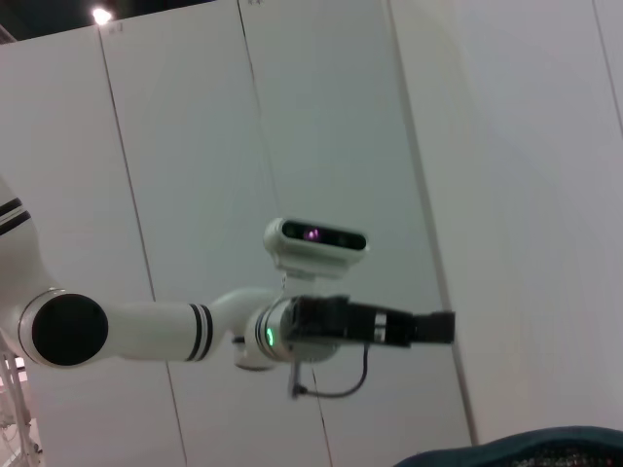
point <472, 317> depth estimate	1.23m
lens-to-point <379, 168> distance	1.45m
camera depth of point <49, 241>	1.43m
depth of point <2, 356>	2.14m
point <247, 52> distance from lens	1.47m
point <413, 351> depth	1.42m
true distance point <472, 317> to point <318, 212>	0.45m
